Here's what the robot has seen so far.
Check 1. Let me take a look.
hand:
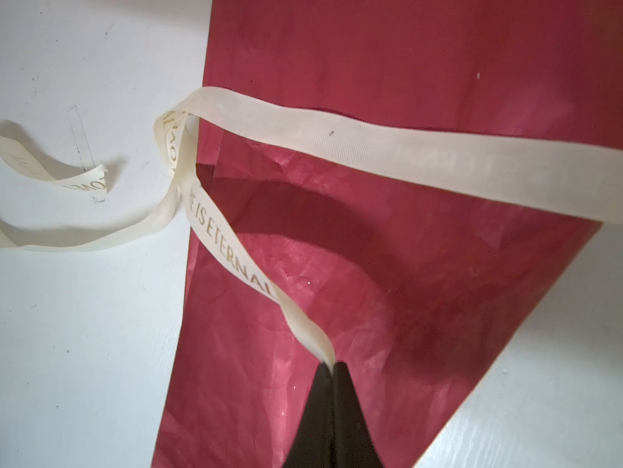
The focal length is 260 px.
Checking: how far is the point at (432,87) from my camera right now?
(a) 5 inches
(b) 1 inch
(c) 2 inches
a
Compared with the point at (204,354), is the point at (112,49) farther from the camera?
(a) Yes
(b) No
a
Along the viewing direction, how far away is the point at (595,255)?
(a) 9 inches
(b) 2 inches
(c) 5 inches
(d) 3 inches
c
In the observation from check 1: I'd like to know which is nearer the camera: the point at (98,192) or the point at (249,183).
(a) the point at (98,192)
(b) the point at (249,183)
b
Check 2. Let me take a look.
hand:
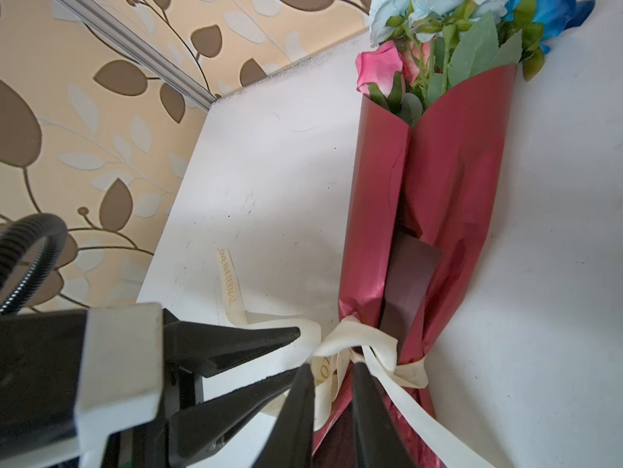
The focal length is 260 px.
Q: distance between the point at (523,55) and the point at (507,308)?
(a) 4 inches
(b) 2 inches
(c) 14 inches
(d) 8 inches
d
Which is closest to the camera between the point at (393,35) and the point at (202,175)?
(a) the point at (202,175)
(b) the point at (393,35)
b
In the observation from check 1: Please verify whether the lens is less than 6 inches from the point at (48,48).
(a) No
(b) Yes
a
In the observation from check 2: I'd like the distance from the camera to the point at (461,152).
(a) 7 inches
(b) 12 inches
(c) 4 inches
a
